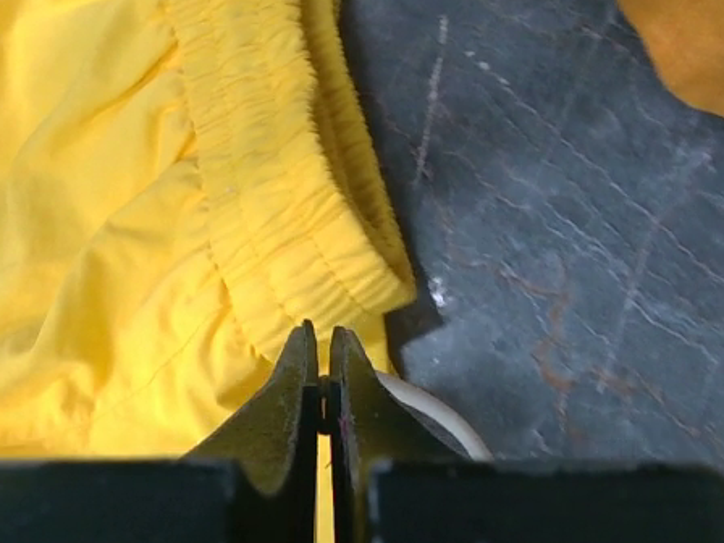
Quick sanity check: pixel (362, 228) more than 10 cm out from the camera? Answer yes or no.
yes
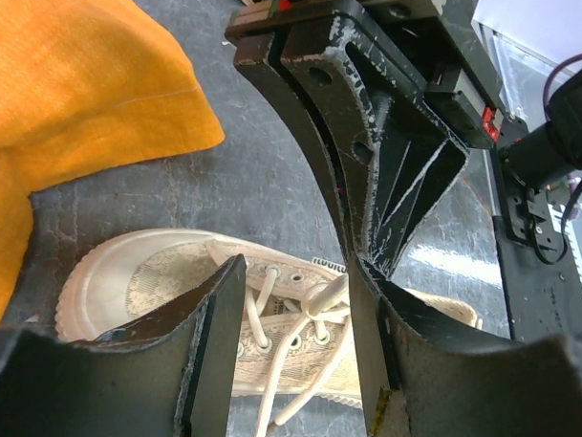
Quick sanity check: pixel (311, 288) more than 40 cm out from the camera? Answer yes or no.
no
